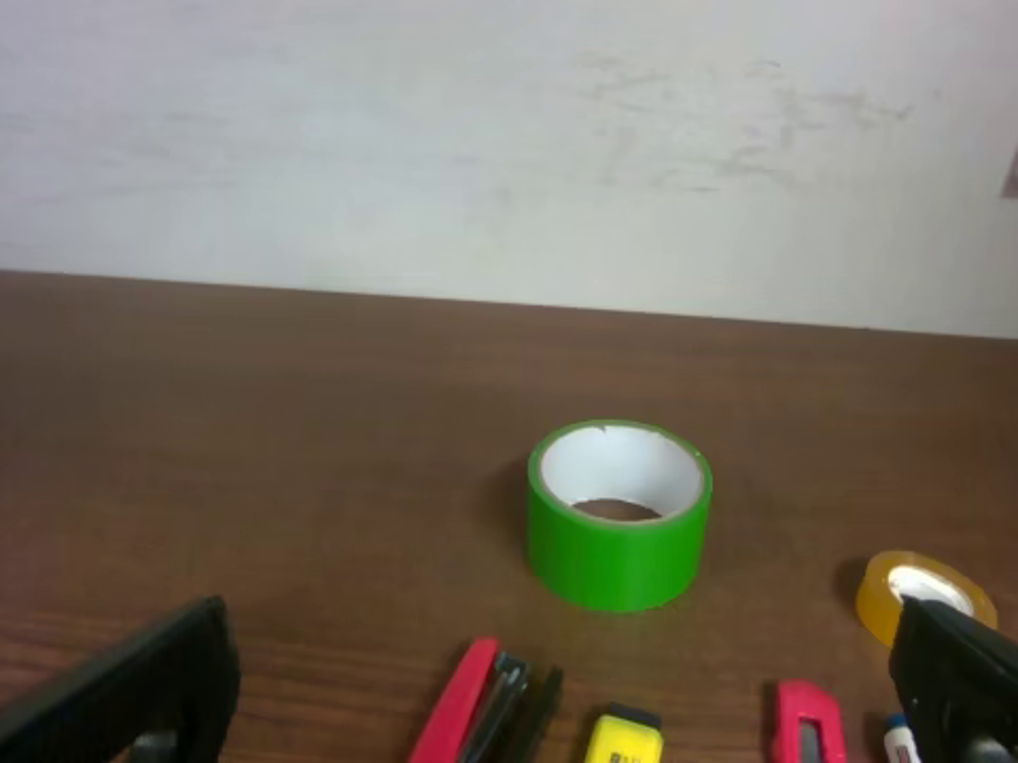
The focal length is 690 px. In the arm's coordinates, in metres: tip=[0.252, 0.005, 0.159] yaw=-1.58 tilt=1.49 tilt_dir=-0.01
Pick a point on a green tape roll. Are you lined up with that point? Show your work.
Green tape roll: pixel (616, 564)
Going straight down, the gripper lands: below the image
Offset right in the image ≈ 0.027 m
Offset up in the image ≈ 0.160 m
Image right, in the arm's axes = (cos(yaw), sin(yaw)) = (cos(-1.58), sin(-1.58)) = (-0.009, -1.000)
Image up, in the arm's axes = (-sin(yaw), cos(yaw)) = (1.000, -0.009)
Move = offset right × image right + offset up × image up = 0.027 × (-0.009, -1.000) + 0.160 × (1.000, -0.009) = (0.160, -0.028) m
New position = tip + move = (0.252, 0.005) + (0.160, -0.028) = (0.412, -0.023) m
Distance to move = √(0.160² + (-0.028)²) = 0.162 m
Lined up (within 0.02 m)? 0.162 ≥ 0.02, so no
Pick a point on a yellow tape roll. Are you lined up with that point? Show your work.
Yellow tape roll: pixel (904, 573)
Going straight down, the gripper lands: below the image
Offset right in the image ≈ 0.165 m
Offset up in the image ≈ 0.176 m
Image right, in the arm's axes = (cos(yaw), sin(yaw)) = (cos(-1.58), sin(-1.58)) = (-0.009, -1.000)
Image up, in the arm's axes = (-sin(yaw), cos(yaw)) = (1.000, -0.009)
Move = offset right × image right + offset up × image up = 0.165 × (-0.009, -1.000) + 0.176 × (1.000, -0.009) = (0.175, -0.167) m
New position = tip + move = (0.252, 0.005) + (0.175, -0.167) = (0.427, -0.162) m
Distance to move = √(0.175² + (-0.167)²) = 0.242 m
Lined up (within 0.02 m)? 0.242 ≥ 0.02, so no
